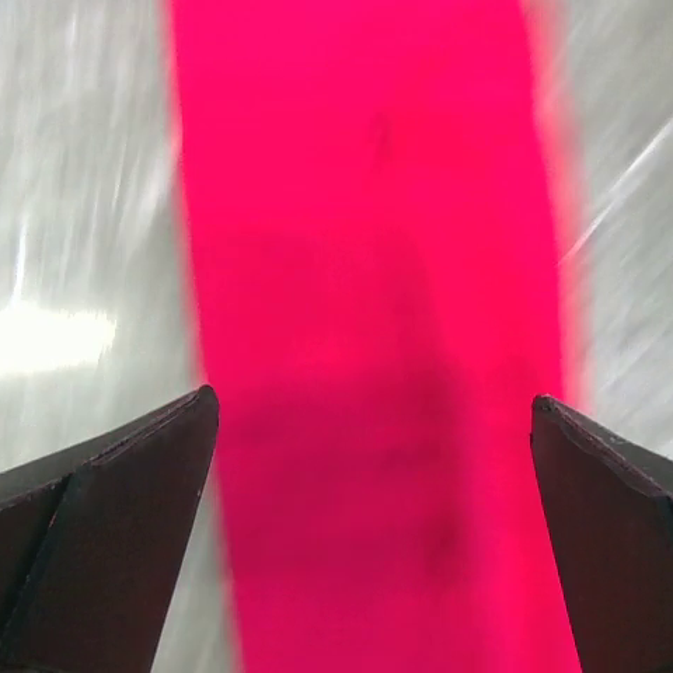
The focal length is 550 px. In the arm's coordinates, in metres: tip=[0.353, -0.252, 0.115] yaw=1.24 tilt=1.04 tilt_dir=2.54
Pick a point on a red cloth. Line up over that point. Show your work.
Red cloth: pixel (369, 209)
Spot straight below the gripper: (286, 400)
Offset right in the image ≈ 0.036 m
Offset up in the image ≈ 0.091 m
Image right, in the arm's axes = (cos(yaw), sin(yaw)) = (cos(1.24), sin(1.24)) = (0.325, 0.946)
Image up, in the arm's axes = (-sin(yaw), cos(yaw)) = (-0.946, 0.325)
Move = offset right * image right + offset up * image up = 0.036 * (0.325, 0.946) + 0.091 * (-0.946, 0.325) = (-0.074, 0.064) m
Target = tip + move = (0.353, -0.252) + (-0.074, 0.064) = (0.279, -0.188) m
Distance to move = sqrt((-0.074)^2 + 0.064^2) = 0.098 m
Lined up before the move (within 0.02 m)? 0.098 >= 0.02, so no
